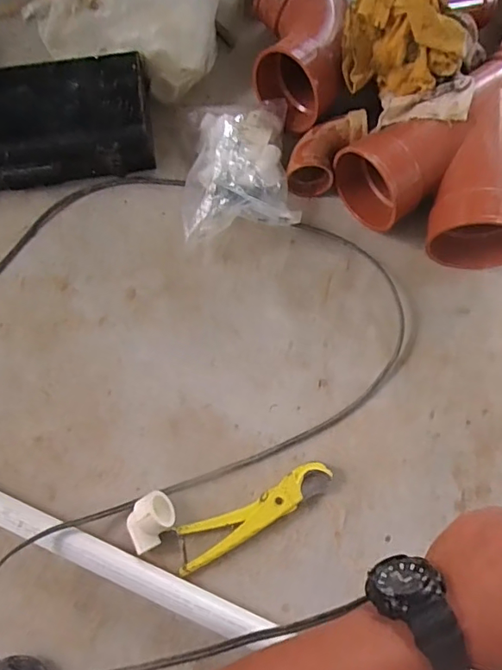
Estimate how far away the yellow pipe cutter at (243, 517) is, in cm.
58.4
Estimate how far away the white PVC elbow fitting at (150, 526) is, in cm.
57.3
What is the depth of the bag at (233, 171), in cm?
70.5
